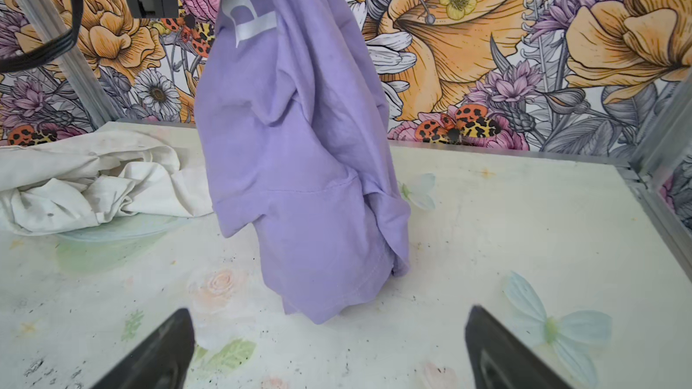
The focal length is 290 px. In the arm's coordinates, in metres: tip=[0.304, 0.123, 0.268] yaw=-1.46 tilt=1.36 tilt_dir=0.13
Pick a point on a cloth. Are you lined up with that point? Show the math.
Cloth: at (299, 150)
Spot straight below the gripper: below the image
Error right in the image ≈ -0.023 m
Error up in the image ≈ 0.129 m
Image right, in the arm's axes = (cos(yaw), sin(yaw)) = (cos(-1.46), sin(-1.46)) = (0.111, -0.994)
Image up, in the arm's axes = (-sin(yaw), cos(yaw)) = (0.994, 0.111)
Move = error right × image right + error up × image up = -0.023 × (0.111, -0.994) + 0.129 × (0.994, 0.111) = (0.126, 0.037) m
New position = tip + move = (0.304, 0.123) + (0.126, 0.037) = (0.430, 0.160) m
Distance to move = √(0.126² + 0.037²) = 0.131 m
Lined up (within 0.02 m)? 0.131 ≥ 0.02, so no
